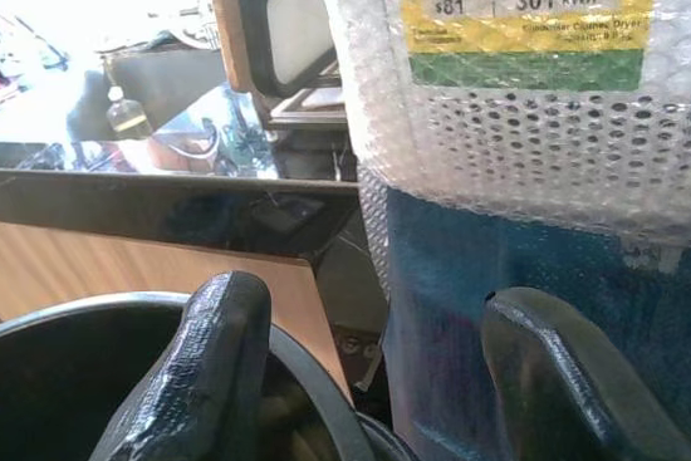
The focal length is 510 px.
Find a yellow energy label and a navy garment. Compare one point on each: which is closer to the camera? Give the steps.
Yellow energy label: at (542, 19), depth ≈ 16.6 cm
Navy garment: at (658, 300), depth ≈ 21.1 cm
Depths: 16.6 < 21.1
Answer: yellow energy label
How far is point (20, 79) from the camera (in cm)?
109.2
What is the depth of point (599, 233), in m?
0.208
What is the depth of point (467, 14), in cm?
17.7
